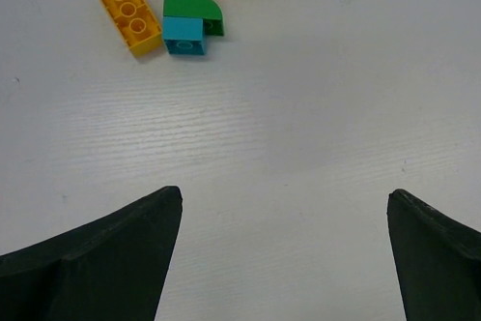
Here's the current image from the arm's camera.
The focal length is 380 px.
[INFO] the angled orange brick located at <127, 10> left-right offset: left 135 mm
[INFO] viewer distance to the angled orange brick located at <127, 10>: 310 mm
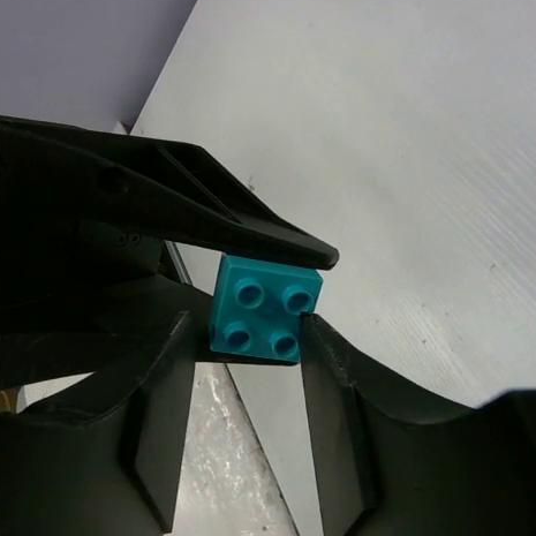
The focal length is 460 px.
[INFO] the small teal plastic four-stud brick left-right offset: right 6 mm
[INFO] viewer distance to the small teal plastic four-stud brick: 148 mm
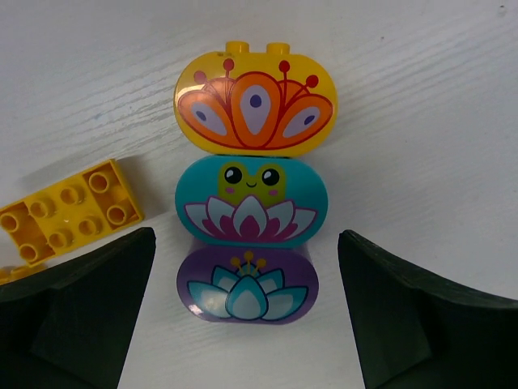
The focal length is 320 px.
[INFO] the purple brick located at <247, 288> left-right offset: right 2 mm
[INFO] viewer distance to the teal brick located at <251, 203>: 129 mm
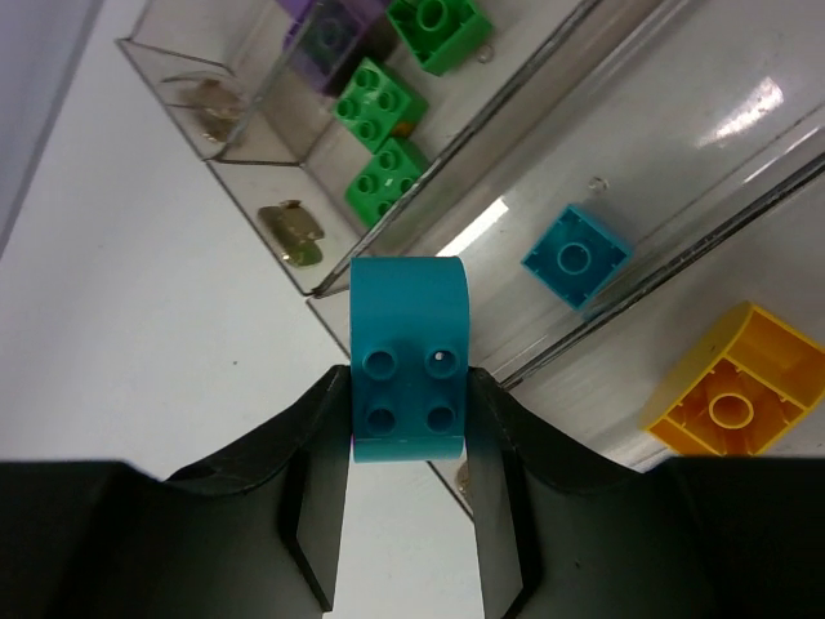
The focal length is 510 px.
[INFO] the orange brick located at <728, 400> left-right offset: right 113 mm
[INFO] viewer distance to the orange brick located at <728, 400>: 177 mm
